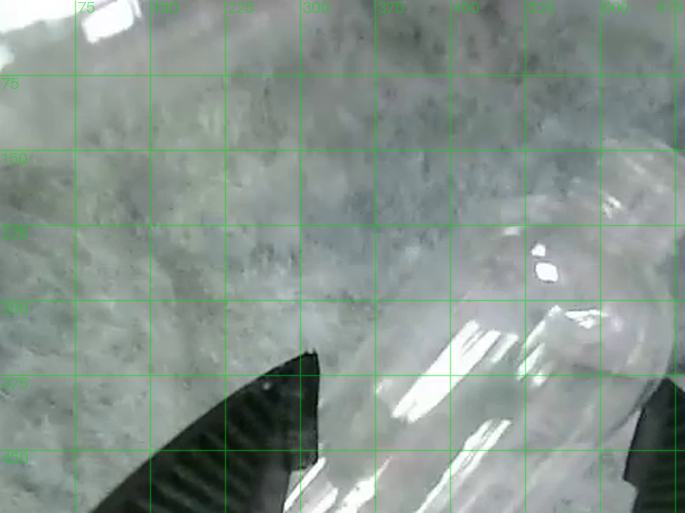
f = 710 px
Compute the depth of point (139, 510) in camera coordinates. 3.8 inches
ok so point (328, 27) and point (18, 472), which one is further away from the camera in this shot point (18, 472)
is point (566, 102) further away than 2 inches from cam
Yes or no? yes
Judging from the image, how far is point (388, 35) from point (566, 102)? 1.4 inches
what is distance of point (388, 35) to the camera 5.2 inches
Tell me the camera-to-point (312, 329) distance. 6.0 inches
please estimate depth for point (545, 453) 5.9 inches
